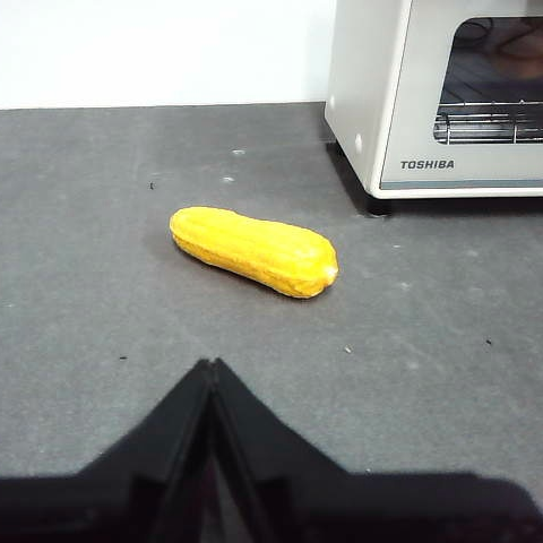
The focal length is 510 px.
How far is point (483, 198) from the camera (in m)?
0.46
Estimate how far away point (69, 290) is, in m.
0.36
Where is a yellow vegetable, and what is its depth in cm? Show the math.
Pixel: (287, 257)
Endpoints: (242, 275), (263, 221)
Size in the image = √((263 - 242)² + (275 - 221)²) = 58 px
Physical size ≈ 3.9 cm
Distance = focal length × physical size / size in the image = 510 × 3.9 / 58 = 34.3 cm
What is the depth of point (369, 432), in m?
0.26
